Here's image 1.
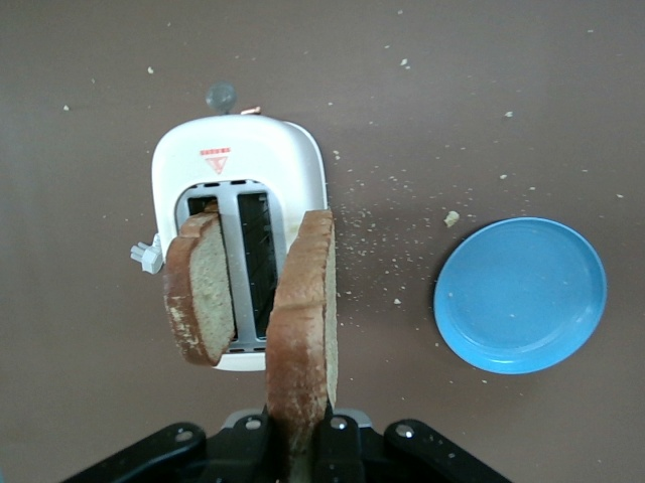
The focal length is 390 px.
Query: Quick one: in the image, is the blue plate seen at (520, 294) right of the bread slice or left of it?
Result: Right.
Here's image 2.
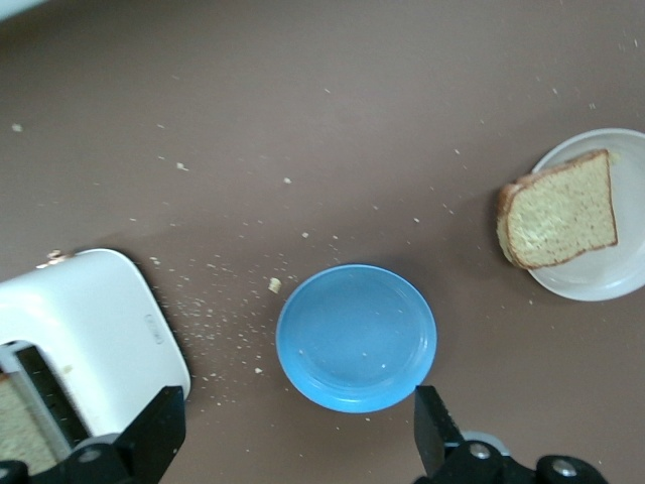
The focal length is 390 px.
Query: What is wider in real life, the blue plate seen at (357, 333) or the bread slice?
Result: The blue plate.
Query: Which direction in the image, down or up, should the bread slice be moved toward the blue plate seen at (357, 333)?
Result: Down.
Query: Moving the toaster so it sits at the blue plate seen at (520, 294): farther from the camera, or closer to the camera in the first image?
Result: Farther.
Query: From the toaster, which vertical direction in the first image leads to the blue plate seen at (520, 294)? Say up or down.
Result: Down.
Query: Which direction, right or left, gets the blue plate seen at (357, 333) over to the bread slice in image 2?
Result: Right.
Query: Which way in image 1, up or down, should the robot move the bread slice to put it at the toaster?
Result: Up.
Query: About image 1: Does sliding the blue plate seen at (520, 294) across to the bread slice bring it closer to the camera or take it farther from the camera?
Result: Closer.
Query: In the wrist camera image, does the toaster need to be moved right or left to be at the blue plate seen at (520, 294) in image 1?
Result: Right.
